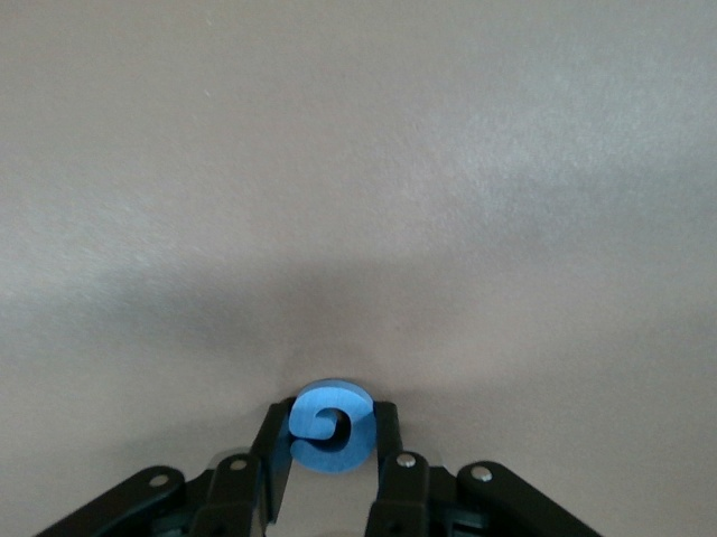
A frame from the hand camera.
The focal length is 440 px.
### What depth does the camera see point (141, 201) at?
156 mm.

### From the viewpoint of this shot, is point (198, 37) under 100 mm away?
No.

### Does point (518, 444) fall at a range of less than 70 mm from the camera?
No.

